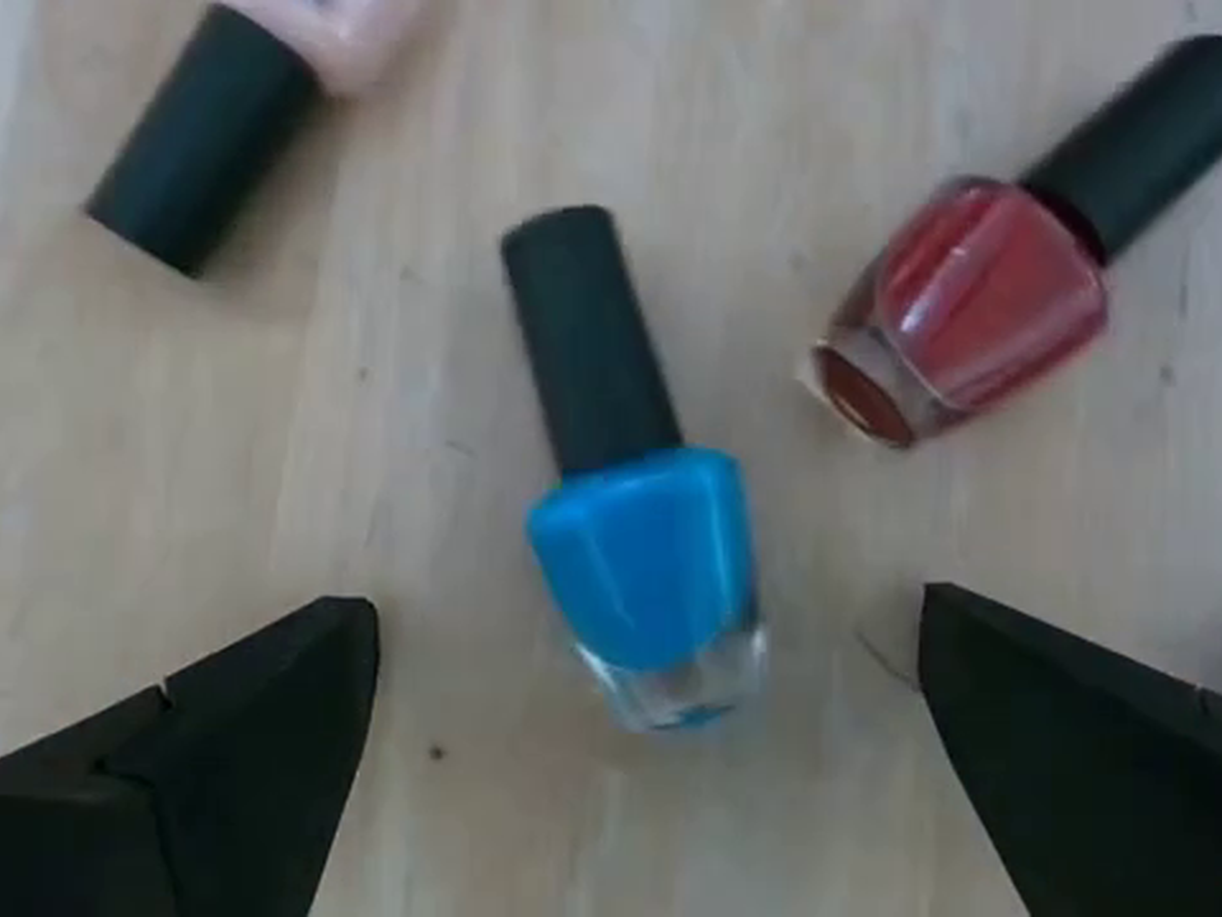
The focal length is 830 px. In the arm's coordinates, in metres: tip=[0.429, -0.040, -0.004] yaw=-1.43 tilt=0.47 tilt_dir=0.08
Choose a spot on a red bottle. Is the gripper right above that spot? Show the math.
Red bottle: pixel (971, 291)
Where the gripper would land: (645, 610)
Gap right in the image ~ 0.037 m
Gap up in the image ~ 0.038 m
Image right, in the arm's axes = (cos(yaw), sin(yaw)) = (cos(-1.43), sin(-1.43)) = (0.140, -0.990)
Image up, in the arm's axes = (-sin(yaw), cos(yaw)) = (0.990, 0.140)
Move = gap right * image right + gap up * image up = 0.037 * (0.140, -0.990) + 0.038 * (0.990, 0.140) = (0.043, -0.031) m
New position = tip + move = (0.429, -0.040) + (0.043, -0.031) = (0.472, -0.071) m
Distance to move = sqrt(0.043**2 + (-0.031)**2) = 0.053 m
Lined up (within 0.02 m)? 0.053 >= 0.02, so no
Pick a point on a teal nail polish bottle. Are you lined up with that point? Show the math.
Teal nail polish bottle: pixel (637, 551)
Where the gripper would land: (645, 610)
Gap right in the image ~ -0.003 m
Gap up in the image ~ 0.007 m
Image right, in the arm's axes = (cos(yaw), sin(yaw)) = (cos(-1.43), sin(-1.43)) = (0.140, -0.990)
Image up, in the arm's axes = (-sin(yaw), cos(yaw)) = (0.990, 0.140)
Move = gap right * image right + gap up * image up = -0.003 * (0.140, -0.990) + 0.007 * (0.990, 0.140) = (0.007, 0.004) m
New position = tip + move = (0.429, -0.040) + (0.007, 0.004) = (0.436, -0.036) m
Distance to move = sqrt(0.007**2 + 0.004**2) = 0.008 m
Lined up (within 0.02 m)? 0.008 < 0.02, so yes
